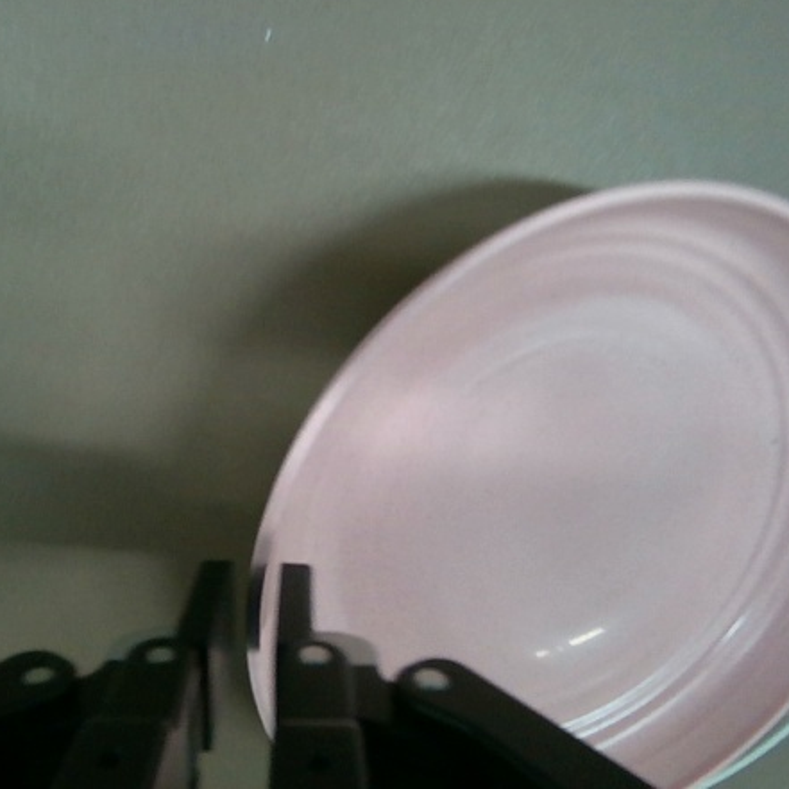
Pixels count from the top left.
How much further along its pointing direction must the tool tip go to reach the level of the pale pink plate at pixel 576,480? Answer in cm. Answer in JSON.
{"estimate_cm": 3.1}
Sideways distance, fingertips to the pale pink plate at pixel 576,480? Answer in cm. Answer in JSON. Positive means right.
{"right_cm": 8.7}
